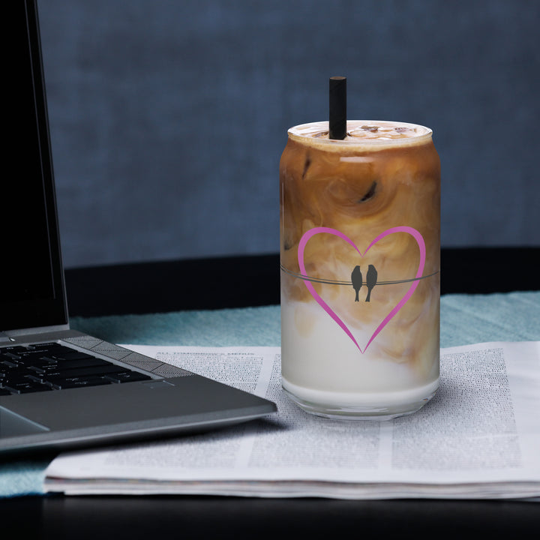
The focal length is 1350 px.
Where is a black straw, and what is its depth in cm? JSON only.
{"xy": [337, 108], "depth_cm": 62.1}
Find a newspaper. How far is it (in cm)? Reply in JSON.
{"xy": [334, 450], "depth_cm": 60.4}
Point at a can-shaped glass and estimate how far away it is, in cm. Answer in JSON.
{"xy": [361, 268], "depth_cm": 62.2}
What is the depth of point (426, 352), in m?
0.644
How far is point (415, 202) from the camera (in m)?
0.625
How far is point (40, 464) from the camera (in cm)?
58.9
